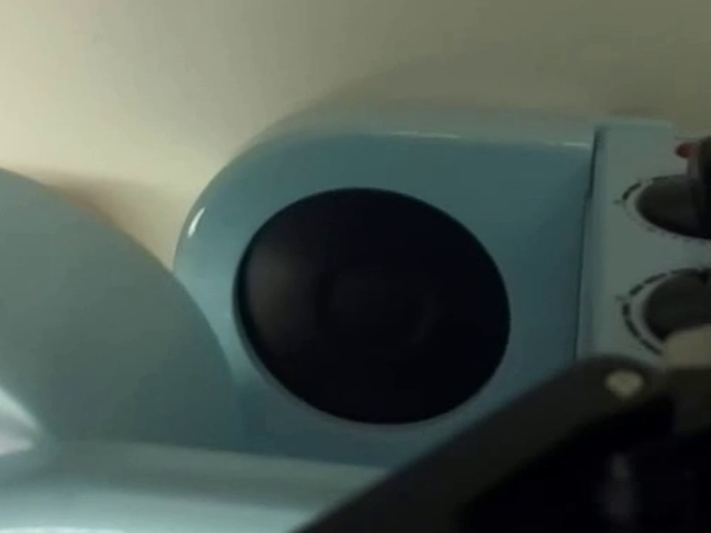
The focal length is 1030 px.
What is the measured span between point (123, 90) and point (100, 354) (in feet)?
0.598

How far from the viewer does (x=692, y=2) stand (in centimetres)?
30.5

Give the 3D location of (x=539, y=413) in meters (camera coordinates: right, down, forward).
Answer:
(0.020, 0.016, 0.114)

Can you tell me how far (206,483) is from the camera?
16.9 centimetres

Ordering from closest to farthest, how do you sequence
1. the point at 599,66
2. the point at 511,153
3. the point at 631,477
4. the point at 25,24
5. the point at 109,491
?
the point at 631,477 → the point at 109,491 → the point at 511,153 → the point at 599,66 → the point at 25,24

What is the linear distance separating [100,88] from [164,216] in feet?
0.161

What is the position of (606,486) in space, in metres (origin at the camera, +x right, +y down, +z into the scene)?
(0.029, 0.025, 0.116)

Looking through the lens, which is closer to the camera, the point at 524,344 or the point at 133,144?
the point at 524,344

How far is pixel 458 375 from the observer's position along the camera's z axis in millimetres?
324

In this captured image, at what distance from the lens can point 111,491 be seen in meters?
0.169

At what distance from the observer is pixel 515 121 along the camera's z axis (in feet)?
1.023

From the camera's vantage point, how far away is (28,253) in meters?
0.207

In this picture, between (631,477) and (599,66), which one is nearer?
(631,477)

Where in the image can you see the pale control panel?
(609, 260)

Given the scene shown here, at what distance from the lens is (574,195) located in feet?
0.965

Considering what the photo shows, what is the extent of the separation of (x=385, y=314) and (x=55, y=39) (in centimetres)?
14.5

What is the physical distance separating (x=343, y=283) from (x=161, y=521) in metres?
0.161

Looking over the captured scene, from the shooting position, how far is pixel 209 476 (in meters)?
0.170
